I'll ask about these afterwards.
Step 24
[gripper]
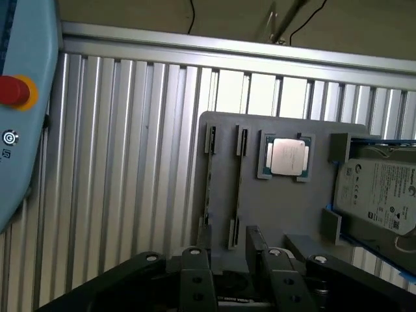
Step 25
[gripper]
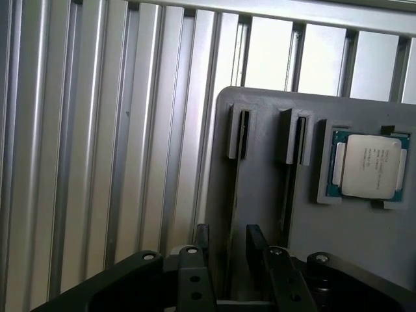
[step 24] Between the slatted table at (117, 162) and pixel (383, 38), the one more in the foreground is the slatted table at (117, 162).
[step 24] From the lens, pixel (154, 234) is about 32.4 centimeters away.
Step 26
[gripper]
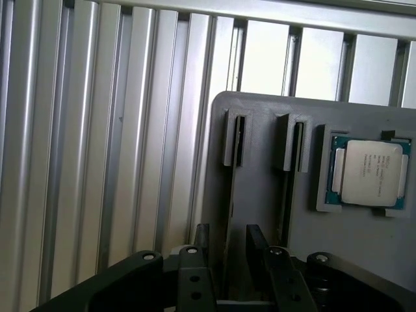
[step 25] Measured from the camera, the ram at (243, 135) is 16.3 centimeters away.
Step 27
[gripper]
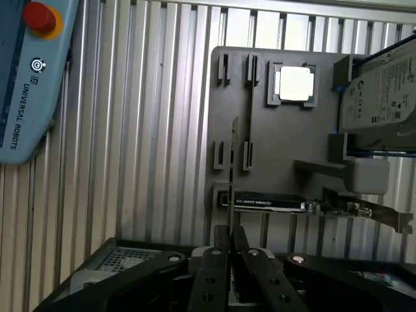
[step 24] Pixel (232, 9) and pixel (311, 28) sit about 36.7 centimeters from each other.
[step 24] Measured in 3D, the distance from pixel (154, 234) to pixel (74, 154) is 14.3 centimeters.
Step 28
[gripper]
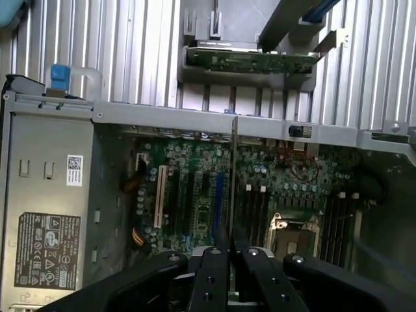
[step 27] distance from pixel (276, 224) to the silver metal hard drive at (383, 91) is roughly 20.3 centimeters
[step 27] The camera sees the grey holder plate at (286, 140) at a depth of 33.7 centimeters.
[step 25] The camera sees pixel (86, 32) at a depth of 18.2 centimeters.
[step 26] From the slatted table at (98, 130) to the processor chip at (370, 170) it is 18.6 centimeters.
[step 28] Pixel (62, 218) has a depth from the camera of 21.3 centimeters.
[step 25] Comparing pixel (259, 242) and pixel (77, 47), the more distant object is pixel (77, 47).
